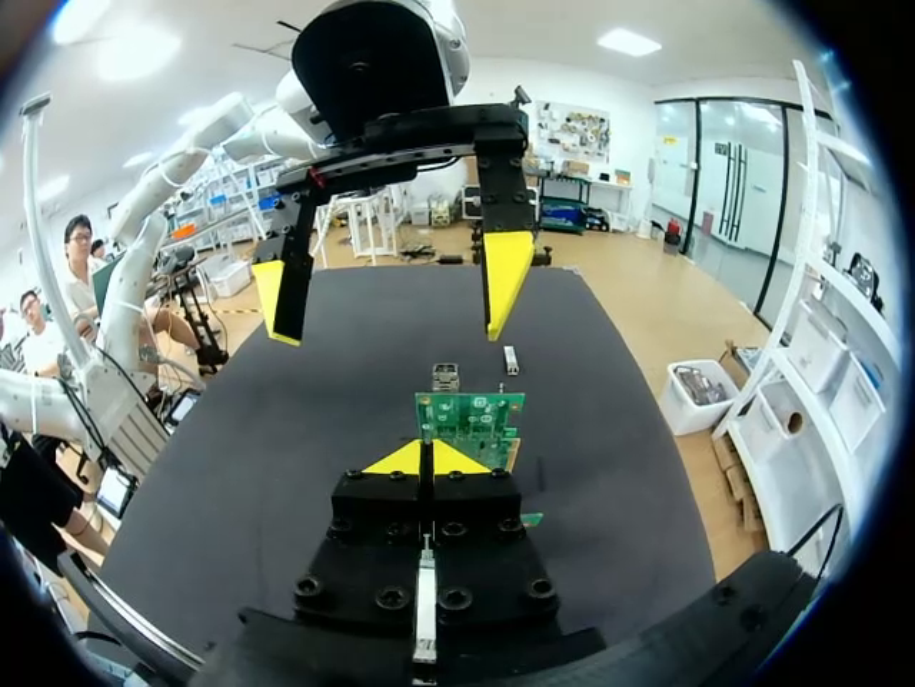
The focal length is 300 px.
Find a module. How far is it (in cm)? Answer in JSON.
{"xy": [468, 421], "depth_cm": 18.6}
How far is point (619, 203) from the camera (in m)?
3.44
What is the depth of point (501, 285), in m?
0.10
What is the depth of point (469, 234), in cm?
345.2
